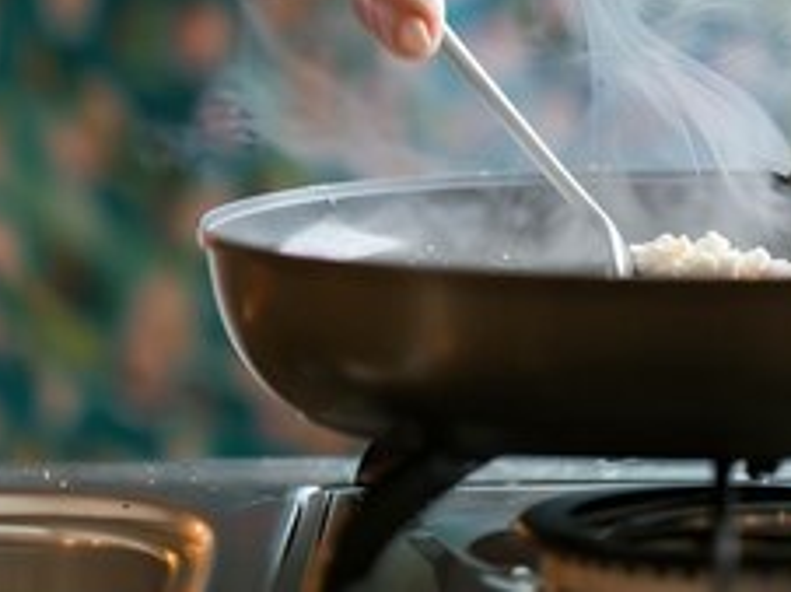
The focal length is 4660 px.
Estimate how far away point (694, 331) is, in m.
1.10
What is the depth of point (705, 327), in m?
1.10
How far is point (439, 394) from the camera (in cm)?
113.0
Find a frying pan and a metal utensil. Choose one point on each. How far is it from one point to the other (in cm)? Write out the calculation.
Frying pan: pixel (698, 348), depth ≈ 110.5 cm
Metal utensil: pixel (537, 148), depth ≈ 126.6 cm
Offset in the image plane ≈ 6.0 cm
Depth offset = 126.6 - 110.5 = 16.1 cm
Total distance = √(offset in the image plane² + depth offset²) = √(6.0² + 16.1²) = 17.2 cm
